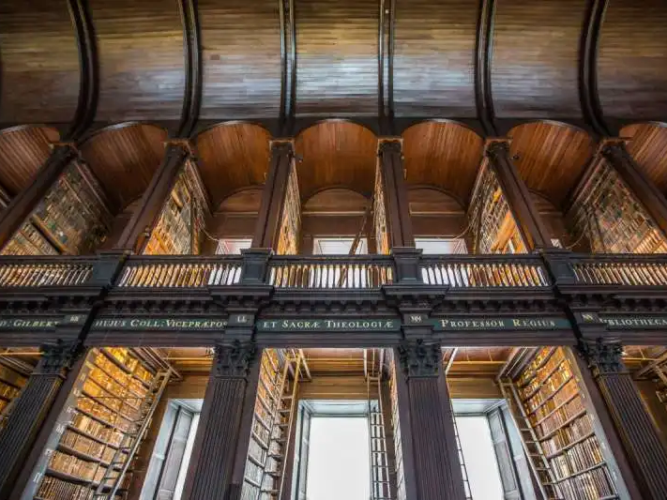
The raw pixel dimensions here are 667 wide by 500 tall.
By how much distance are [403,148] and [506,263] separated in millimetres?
4642

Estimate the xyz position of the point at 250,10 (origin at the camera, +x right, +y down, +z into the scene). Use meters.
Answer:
(-1.88, -5.38, 9.11)

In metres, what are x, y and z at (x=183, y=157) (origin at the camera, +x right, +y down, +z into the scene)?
(-3.44, -2.13, 9.30)

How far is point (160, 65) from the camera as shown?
961 cm

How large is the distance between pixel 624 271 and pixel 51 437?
933 cm

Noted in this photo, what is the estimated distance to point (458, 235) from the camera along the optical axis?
1084cm

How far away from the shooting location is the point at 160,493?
25.8ft

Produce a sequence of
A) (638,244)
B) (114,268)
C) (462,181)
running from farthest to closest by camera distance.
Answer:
(462,181) > (638,244) > (114,268)

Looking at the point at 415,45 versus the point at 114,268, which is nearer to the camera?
the point at 114,268

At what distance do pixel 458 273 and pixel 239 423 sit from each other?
14.2 ft

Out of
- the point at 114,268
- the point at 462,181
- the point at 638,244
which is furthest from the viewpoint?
the point at 462,181

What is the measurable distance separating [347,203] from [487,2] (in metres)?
5.77

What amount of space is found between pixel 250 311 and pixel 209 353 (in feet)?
7.39

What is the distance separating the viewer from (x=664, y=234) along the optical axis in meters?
7.42

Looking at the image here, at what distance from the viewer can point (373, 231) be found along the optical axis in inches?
425

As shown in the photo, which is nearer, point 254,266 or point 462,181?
point 254,266

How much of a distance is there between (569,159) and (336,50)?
256 inches

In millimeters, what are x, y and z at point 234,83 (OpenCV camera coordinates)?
(-2360, -4005, 9716)

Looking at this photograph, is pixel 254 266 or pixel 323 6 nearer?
pixel 254 266

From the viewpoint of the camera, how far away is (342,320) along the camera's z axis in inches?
257

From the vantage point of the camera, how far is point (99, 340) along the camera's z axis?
6.44m

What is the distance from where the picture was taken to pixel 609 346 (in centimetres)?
597

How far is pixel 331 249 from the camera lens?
10838 mm
